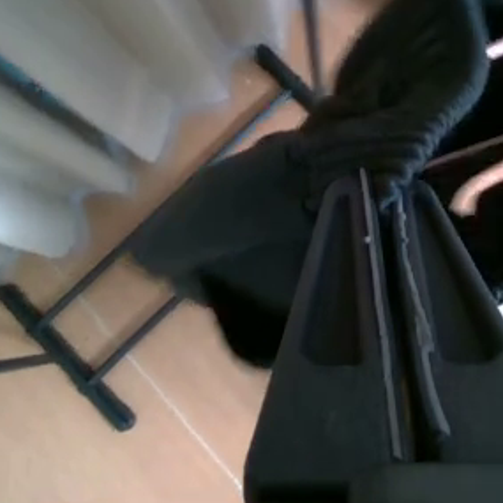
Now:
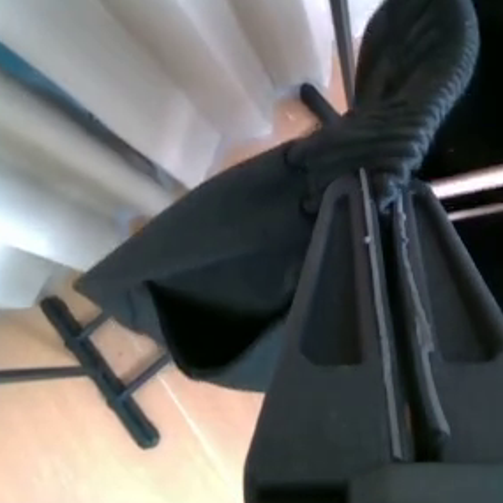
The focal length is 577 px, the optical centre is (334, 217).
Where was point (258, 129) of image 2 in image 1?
[214, 95]
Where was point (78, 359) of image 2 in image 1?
[42, 346]
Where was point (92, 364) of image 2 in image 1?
[58, 351]
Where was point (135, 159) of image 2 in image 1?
[87, 133]
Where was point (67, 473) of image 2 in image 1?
[41, 464]
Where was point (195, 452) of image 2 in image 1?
[175, 431]
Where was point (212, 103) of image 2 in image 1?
[167, 71]
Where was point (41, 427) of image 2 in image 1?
[8, 420]
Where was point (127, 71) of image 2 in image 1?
[78, 40]
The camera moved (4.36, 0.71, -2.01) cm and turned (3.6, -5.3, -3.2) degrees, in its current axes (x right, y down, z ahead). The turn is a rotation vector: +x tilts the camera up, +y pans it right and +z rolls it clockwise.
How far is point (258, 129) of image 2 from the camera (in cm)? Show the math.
Match in image 1: (214, 95)
Lens distortion: small
With the camera's turn undone = (214, 95) rotated by (-3.6, 5.3, 3.2) degrees = (276, 129)
Shift in x = 276 - 258 = 18 px
Pixels from centre = 276 - 334 = -58 px
Depth = (focal length × move right - pixels from centre × move ahead) / shift = (577 × 4.36 - (-58) × (-2.01)) / 18 = (2515.72 - 116.58) / 18 = 2399.14 / 18 = 133.3 cm
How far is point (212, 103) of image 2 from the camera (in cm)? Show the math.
Match in image 1: (167, 71)
Lens distortion: small
With the camera's turn undone = (167, 71) rotated by (-3.6, 5.3, 3.2) degrees = (232, 104)
Shift in x = 232 - 212 = 20 px
Pixels from centre = 232 - 334 = -102 px
Depth = (focal length × move right - pixels from centre × move ahead) / shift = (577 × 4.36 - (-102) × (-2.01)) / 20 = (2515.72 - 205.02) / 20 = 2310.7 / 20 = 115.5 cm
